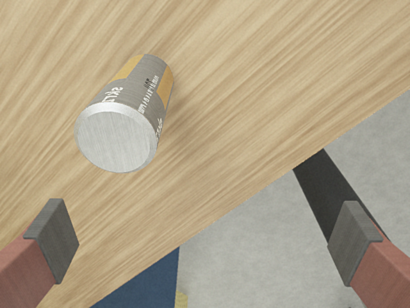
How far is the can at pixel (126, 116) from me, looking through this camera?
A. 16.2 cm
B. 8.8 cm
A
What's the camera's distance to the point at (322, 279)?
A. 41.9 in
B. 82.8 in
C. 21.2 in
B
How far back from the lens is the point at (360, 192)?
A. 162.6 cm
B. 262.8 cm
A
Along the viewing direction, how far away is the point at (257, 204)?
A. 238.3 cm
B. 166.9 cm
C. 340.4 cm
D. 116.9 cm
B
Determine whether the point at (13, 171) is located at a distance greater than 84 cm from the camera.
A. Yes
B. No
B
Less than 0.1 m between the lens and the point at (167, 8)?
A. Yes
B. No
B
